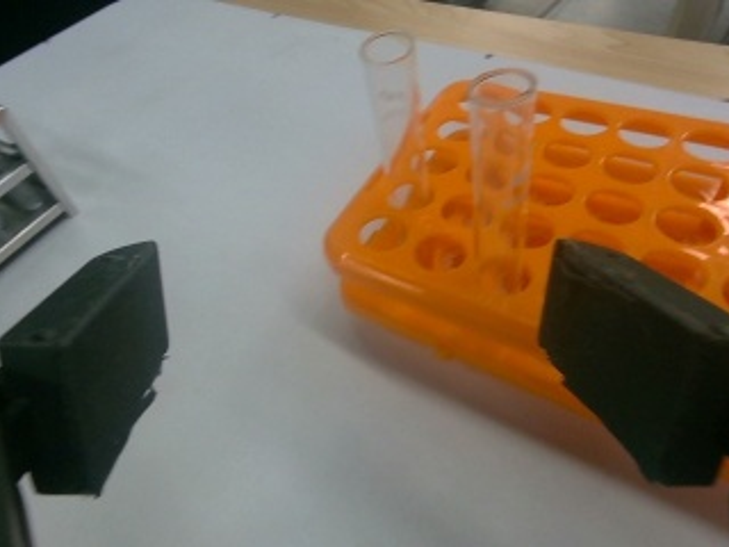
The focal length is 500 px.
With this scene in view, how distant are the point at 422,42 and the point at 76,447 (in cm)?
37.1

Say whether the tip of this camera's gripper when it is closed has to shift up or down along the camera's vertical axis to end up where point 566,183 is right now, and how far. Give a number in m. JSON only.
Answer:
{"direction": "up", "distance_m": 0.040}

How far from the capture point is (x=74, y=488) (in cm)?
6.7

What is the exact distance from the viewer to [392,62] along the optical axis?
136mm

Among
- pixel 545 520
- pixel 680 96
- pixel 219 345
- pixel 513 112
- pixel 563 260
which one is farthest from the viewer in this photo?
pixel 680 96

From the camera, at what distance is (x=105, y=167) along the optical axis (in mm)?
313

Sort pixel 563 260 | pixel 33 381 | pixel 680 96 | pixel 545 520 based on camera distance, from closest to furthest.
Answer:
pixel 33 381 → pixel 563 260 → pixel 545 520 → pixel 680 96

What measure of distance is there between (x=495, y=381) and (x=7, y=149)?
272mm

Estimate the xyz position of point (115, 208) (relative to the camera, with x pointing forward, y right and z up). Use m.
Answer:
(0.286, -0.151, 0.039)

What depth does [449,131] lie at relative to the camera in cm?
23.3

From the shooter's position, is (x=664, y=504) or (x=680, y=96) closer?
(x=664, y=504)

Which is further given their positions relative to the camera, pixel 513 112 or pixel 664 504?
pixel 664 504

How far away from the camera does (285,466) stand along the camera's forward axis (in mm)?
182

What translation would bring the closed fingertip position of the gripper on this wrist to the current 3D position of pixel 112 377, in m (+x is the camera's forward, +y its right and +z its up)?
(-0.040, -0.037, -0.010)

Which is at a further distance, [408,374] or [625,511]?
[408,374]

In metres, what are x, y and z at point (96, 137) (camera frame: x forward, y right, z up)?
(0.336, -0.191, 0.097)

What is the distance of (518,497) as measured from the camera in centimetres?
17.0

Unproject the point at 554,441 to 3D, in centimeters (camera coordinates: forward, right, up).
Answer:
(18.1, 6.6, -5.9)

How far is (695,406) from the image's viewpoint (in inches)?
2.79

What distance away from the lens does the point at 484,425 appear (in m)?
0.186

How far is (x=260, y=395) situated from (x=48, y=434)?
14.0 cm

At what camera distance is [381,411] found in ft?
0.633

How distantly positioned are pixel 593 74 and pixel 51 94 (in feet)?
1.365

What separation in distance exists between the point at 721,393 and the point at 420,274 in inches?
4.24

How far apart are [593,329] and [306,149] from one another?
0.802 feet

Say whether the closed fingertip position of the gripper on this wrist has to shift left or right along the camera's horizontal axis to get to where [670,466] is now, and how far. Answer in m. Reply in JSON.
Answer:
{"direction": "right", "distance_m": 0.046}

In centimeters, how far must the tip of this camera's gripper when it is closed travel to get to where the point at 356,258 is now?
6.9
